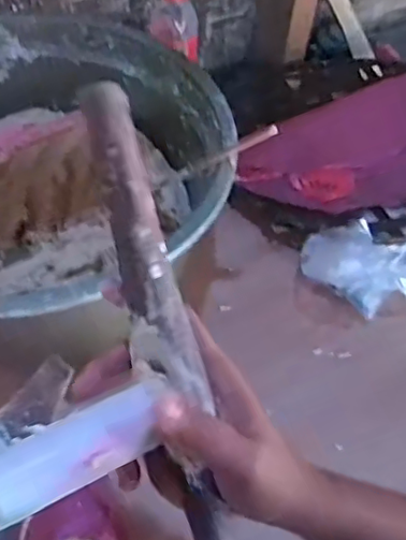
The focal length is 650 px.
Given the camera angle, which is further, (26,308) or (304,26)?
(304,26)

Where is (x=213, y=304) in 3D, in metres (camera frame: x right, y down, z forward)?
(0.011, 0.039, 0.725)

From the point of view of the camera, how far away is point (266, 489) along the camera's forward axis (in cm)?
31.1

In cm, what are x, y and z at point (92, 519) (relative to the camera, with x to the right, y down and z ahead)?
(-9.6, 21.7, 55.1)

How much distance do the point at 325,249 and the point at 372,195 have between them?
145 millimetres

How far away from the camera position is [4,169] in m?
0.737

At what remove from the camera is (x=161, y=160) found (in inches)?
28.90

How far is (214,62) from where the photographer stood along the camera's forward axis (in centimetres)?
107.7

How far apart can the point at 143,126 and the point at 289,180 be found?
7.44 inches

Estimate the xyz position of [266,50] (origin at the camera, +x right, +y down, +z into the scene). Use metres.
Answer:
(0.099, -0.339, 1.043)

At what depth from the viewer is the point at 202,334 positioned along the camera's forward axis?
0.349 metres

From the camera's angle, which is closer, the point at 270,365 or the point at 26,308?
the point at 26,308

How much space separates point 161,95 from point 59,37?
142 mm

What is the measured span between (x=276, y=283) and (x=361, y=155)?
0.652 feet

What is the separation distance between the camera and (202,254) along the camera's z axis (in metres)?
0.740

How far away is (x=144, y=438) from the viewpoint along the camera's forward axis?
303mm

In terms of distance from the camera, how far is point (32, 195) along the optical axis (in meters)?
0.757

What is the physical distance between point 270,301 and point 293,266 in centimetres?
5.2

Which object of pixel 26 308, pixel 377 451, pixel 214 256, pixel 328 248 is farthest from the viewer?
pixel 214 256

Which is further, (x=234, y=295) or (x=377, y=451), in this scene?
(x=234, y=295)

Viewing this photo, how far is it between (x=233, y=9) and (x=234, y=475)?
0.891 meters

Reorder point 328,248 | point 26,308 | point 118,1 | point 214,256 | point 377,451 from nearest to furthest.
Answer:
1. point 26,308
2. point 377,451
3. point 328,248
4. point 214,256
5. point 118,1

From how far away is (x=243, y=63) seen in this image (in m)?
1.080
